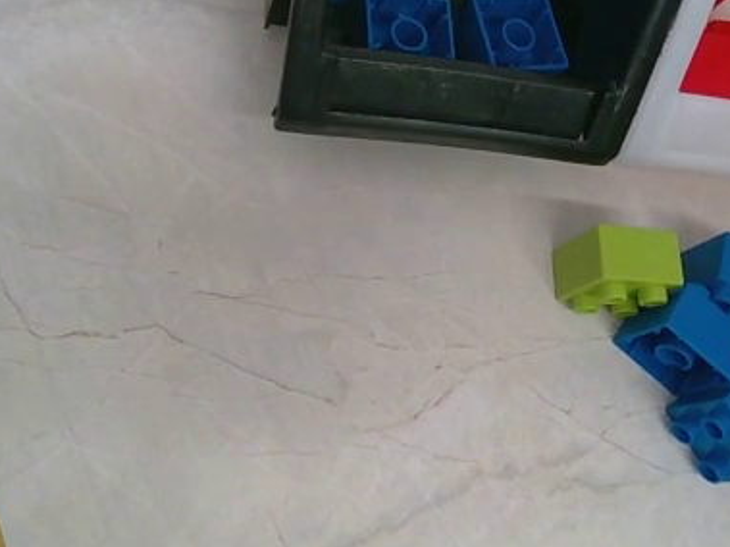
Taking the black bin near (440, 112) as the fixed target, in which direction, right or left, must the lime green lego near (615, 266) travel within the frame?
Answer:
left
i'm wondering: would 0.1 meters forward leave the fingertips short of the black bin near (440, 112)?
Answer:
yep
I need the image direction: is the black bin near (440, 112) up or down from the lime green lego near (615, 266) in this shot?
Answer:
up
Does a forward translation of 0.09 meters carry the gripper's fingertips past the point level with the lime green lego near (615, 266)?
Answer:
nope
